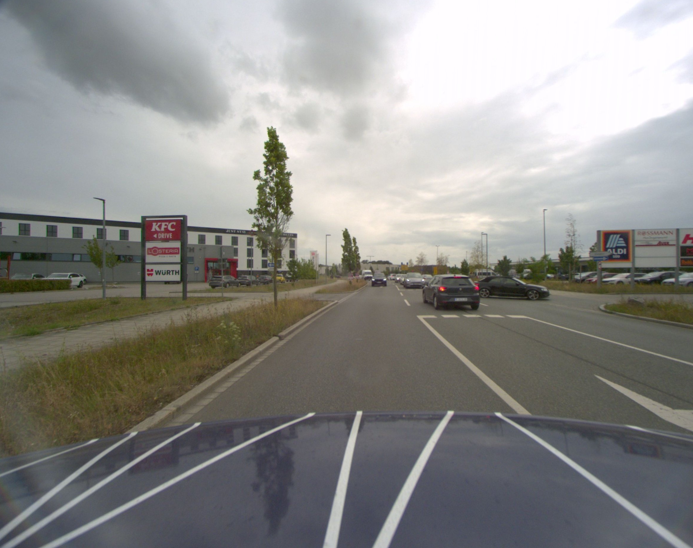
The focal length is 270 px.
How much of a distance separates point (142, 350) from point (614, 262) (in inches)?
1077

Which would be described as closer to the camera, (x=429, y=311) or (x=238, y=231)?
(x=429, y=311)

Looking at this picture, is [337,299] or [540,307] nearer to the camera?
[540,307]

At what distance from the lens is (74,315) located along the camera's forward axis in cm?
1225

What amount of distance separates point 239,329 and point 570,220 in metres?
28.4

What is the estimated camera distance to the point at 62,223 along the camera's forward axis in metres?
64.4

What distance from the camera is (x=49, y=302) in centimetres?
1657

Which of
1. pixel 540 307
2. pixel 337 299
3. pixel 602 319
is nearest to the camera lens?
pixel 602 319

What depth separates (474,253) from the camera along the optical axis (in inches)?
1771

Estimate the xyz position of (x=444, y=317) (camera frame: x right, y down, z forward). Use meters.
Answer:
(3.63, 1.58, 9.73)

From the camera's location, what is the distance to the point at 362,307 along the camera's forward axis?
13.2 metres

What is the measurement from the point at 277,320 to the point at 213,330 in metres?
2.01

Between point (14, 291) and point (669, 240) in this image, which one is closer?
point (669, 240)

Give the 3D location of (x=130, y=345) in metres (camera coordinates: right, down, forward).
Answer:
(-4.56, 1.53, 5.96)

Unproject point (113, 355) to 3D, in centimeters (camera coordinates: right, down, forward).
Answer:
(-453, 159, 549)

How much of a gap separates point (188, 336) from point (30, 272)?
53594 mm

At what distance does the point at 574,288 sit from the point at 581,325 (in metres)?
16.1

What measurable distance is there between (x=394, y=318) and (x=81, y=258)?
53.0 meters

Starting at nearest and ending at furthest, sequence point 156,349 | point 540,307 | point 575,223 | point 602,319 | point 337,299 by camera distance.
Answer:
point 156,349 < point 602,319 < point 540,307 < point 337,299 < point 575,223

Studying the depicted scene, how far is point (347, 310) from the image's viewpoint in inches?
493

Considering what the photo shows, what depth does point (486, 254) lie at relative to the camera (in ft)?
144

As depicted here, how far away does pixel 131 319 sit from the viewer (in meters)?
9.65

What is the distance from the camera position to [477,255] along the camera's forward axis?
146 ft
